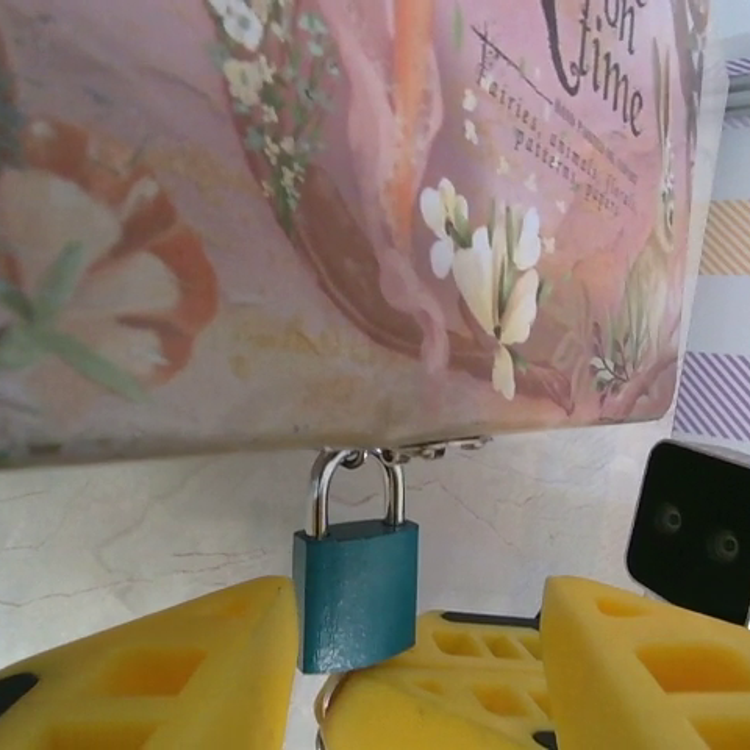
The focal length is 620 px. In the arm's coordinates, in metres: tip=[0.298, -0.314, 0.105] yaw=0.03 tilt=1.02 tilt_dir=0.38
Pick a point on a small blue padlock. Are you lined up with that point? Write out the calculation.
Small blue padlock: pixel (357, 594)
Going straight down, the gripper lands at: (313, 573)
Error right in the image ≈ 0.007 m
Error up in the image ≈ -0.006 m
Image right, in the arm's axes = (cos(yaw), sin(yaw)) = (cos(0.03), sin(0.03)) = (1.000, 0.030)
Image up, in the arm's axes = (-sin(yaw), cos(yaw)) = (-0.030, 1.000)
Move = error right * image right + error up * image up = 0.007 * (1.000, 0.030) + (-0.006) * (-0.030, 1.000) = (0.007, -0.006) m
Target = tip + move = (0.298, -0.314) + (0.007, -0.006) = (0.305, -0.320) m
Distance to move = sqrt(0.007^2 + (-0.006)^2) = 0.009 m
Lined up (within 0.02 m)? 0.009 < 0.02, so yes
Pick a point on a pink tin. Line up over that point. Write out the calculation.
Pink tin: pixel (316, 202)
Going straight down, the gripper lands at: (313, 573)
Error right in the image ≈ -0.020 m
Error up in the image ≈ 0.058 m
Image right, in the arm's axes = (cos(yaw), sin(yaw)) = (cos(0.03), sin(0.03)) = (1.000, 0.030)
Image up, in the arm's axes = (-sin(yaw), cos(yaw)) = (-0.030, 1.000)
Move = error right * image right + error up * image up = -0.020 * (1.000, 0.030) + 0.058 * (-0.030, 1.000) = (-0.022, 0.057) m
Target = tip + move = (0.298, -0.314) + (-0.022, 0.057) = (0.276, -0.257) m
Distance to move = sqrt((-0.022)^2 + 0.057^2) = 0.061 m
Already lined up (within 0.02 m)? 0.061 >= 0.02, so no
